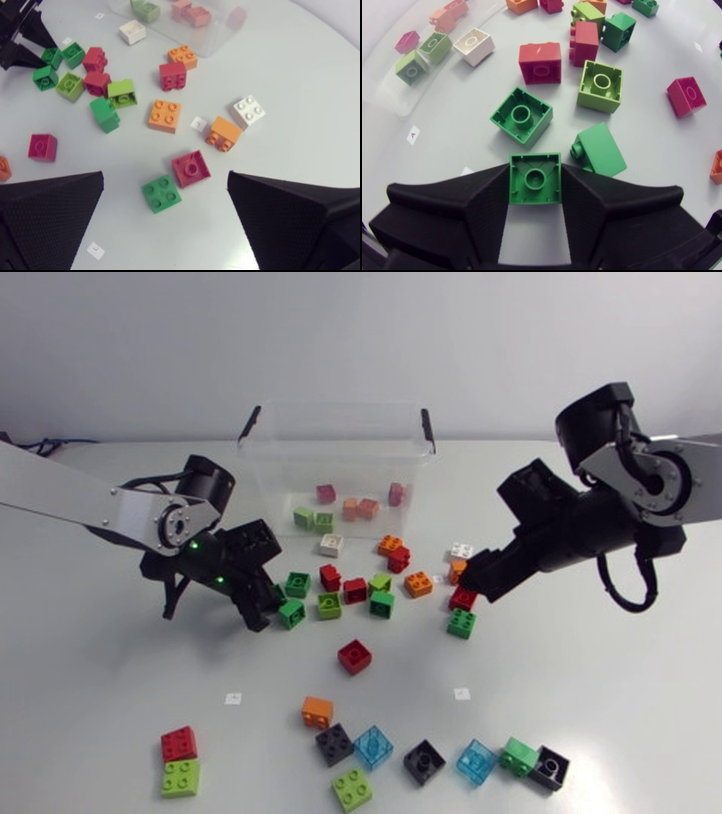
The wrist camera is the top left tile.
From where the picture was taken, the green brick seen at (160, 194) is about 19.5 centimeters away.
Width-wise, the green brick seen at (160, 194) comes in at 3.2 centimeters.
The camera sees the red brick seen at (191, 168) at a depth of 21.1 centimeters.
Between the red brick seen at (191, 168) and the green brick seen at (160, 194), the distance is 4.3 centimeters.
